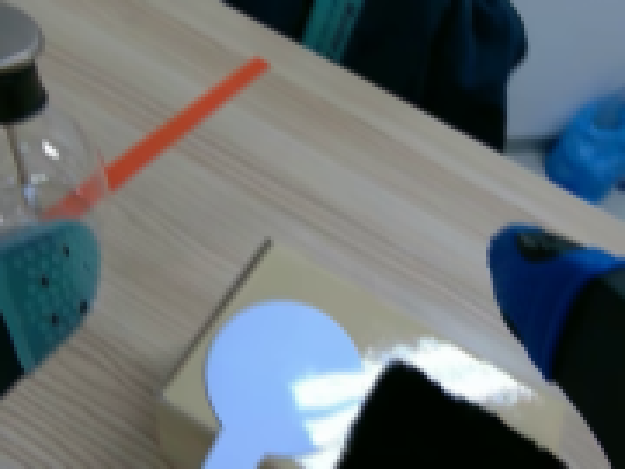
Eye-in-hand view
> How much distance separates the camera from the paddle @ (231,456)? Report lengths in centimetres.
18.7 cm
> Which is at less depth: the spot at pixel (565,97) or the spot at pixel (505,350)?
the spot at pixel (505,350)
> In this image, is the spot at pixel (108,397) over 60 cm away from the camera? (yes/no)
no
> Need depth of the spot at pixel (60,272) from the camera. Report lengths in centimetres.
9.9 cm
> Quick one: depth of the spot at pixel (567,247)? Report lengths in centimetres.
9.3 cm
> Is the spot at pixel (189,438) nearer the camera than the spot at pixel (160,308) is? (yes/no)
yes
